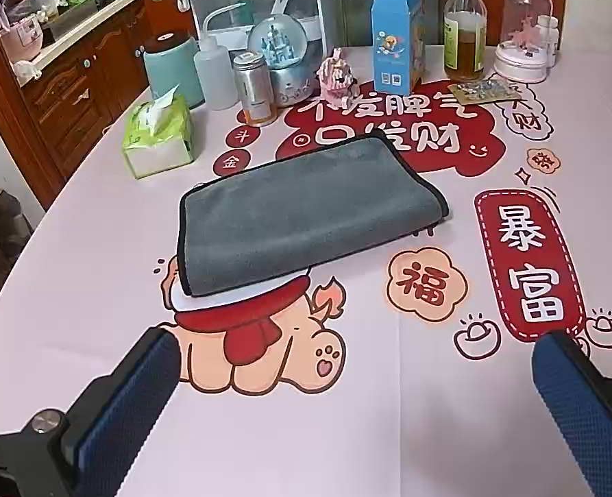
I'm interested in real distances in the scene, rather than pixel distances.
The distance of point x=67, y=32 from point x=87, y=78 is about 23 cm.
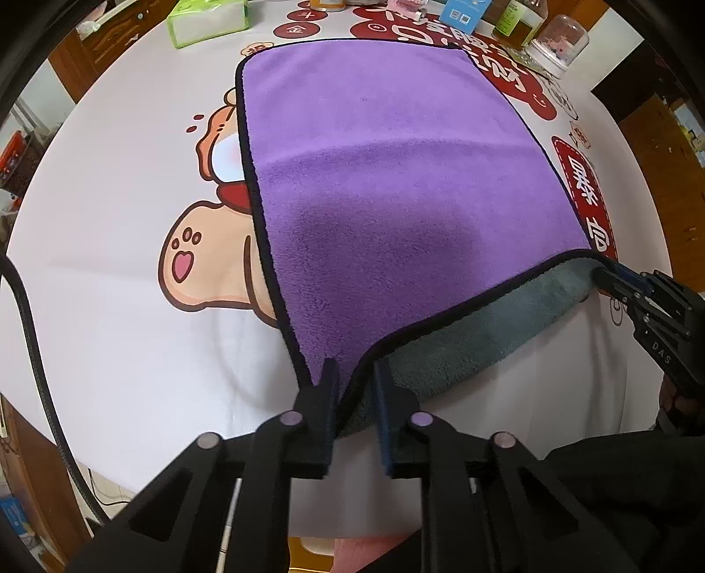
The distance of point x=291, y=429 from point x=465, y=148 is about 22 cm.
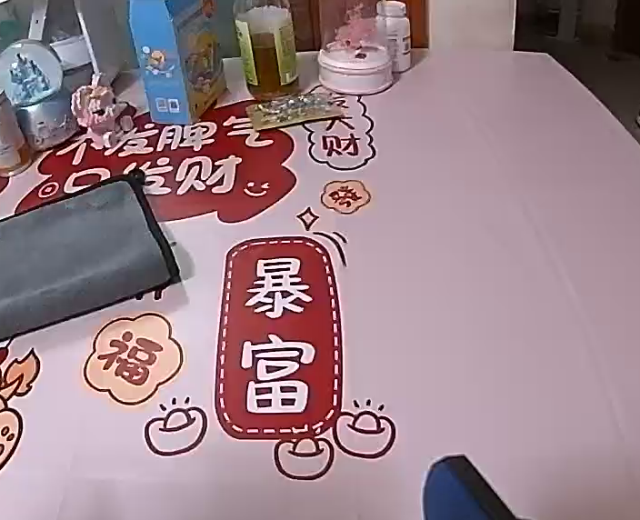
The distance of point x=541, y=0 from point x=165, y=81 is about 294 cm.
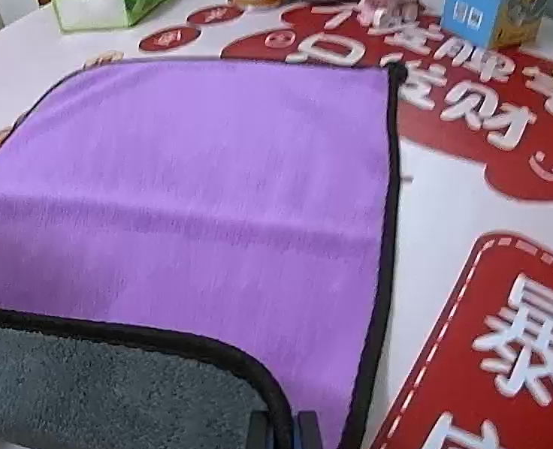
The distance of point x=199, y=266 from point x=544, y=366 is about 18 cm.
